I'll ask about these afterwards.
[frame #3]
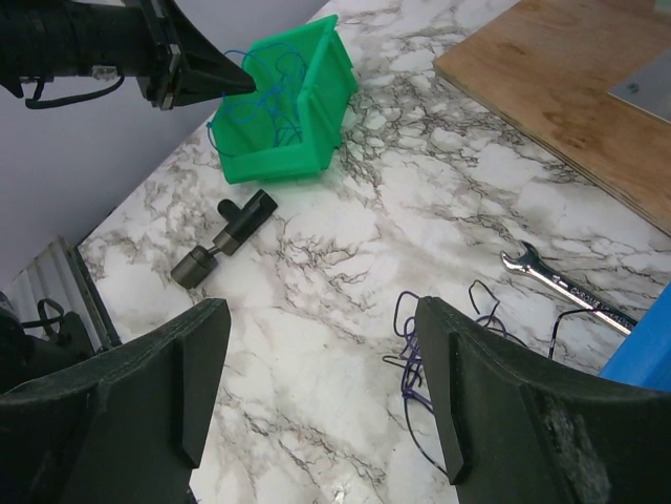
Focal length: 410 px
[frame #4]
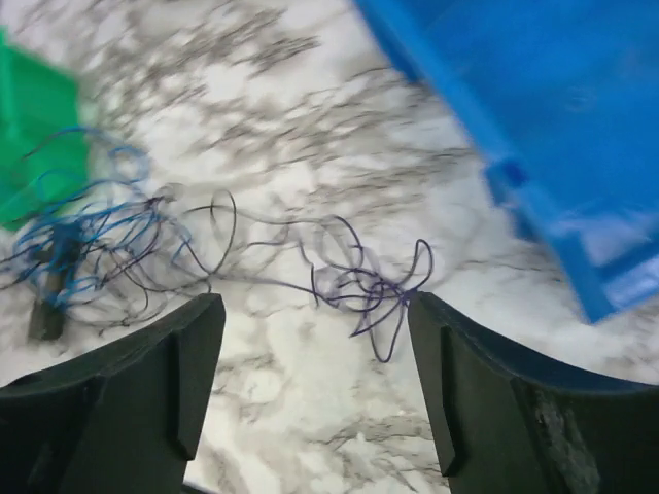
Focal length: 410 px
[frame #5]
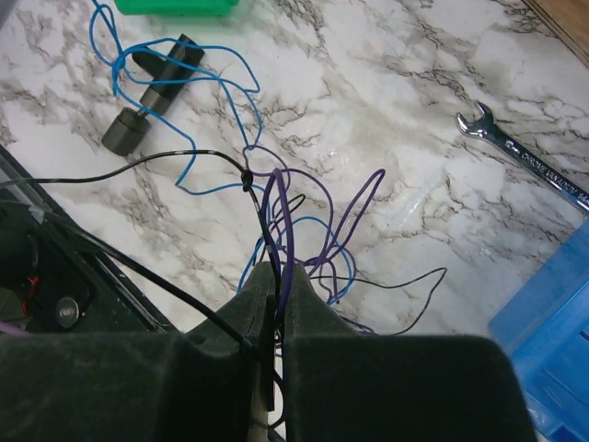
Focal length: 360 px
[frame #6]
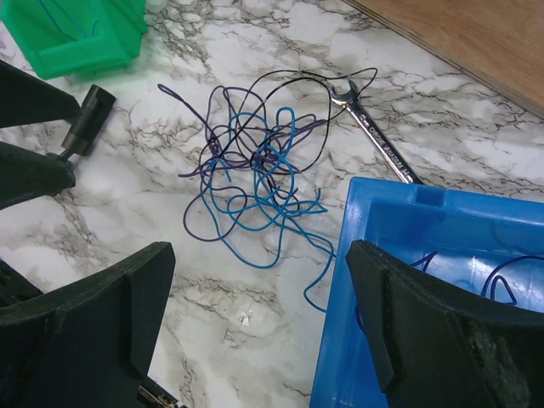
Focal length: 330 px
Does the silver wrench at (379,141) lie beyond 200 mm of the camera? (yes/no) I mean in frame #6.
Yes
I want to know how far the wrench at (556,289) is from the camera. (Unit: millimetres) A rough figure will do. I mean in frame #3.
Estimated at 272 mm.
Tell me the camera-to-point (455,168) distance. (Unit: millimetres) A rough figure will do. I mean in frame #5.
Estimated at 271 mm.
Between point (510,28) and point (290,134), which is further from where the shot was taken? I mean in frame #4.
Looks like point (290,134).
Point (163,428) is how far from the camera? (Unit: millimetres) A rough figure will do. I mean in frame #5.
It's 31 mm away.
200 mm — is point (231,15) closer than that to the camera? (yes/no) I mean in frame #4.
No
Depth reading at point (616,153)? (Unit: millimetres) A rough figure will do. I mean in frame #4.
Somewhere near 234 mm.
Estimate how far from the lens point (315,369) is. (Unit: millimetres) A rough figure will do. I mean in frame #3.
Roughly 321 mm.
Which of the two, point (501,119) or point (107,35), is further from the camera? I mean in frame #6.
Looks like point (107,35).
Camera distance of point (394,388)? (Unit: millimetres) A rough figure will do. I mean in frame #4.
Roughly 274 mm.
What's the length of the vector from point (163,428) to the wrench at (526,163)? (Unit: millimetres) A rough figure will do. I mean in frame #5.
~290 mm
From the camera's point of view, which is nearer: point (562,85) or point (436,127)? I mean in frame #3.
That's point (562,85).
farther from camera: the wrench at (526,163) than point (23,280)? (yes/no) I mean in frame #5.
No
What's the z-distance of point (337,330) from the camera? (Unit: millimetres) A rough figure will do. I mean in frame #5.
79 mm.
